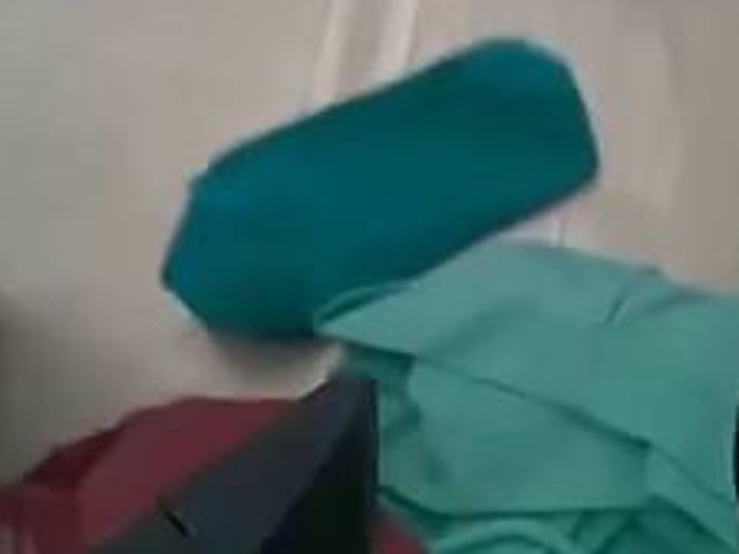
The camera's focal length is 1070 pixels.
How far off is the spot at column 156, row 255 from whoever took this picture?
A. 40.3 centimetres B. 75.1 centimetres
A
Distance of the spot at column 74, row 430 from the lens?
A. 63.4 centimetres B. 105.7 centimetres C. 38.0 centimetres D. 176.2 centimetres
C
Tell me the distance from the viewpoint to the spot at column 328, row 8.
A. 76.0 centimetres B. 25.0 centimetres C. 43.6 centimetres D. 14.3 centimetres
C
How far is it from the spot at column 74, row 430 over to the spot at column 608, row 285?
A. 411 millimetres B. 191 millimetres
B
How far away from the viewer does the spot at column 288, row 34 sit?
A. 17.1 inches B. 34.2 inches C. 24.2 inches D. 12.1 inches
A
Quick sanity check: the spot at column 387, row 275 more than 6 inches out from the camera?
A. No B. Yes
B
